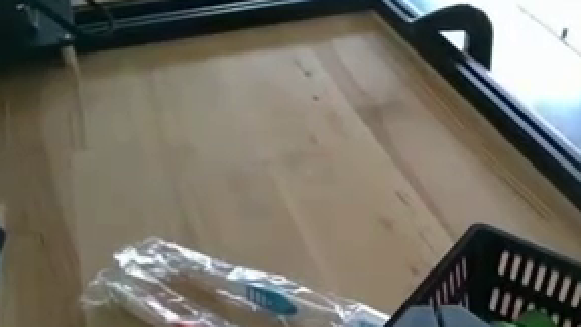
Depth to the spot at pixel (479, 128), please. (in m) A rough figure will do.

The spot at pixel (479, 128) is at a depth of 0.52 meters.

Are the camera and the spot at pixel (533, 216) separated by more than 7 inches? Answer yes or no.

Yes

